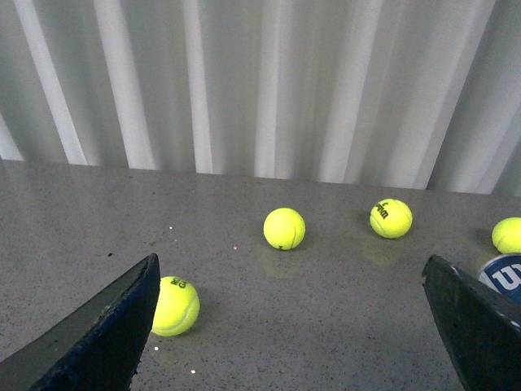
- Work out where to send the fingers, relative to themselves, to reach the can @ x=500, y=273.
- Right: 27.3 centimeters / down: 19.4 centimeters / forward: 20.6 centimeters
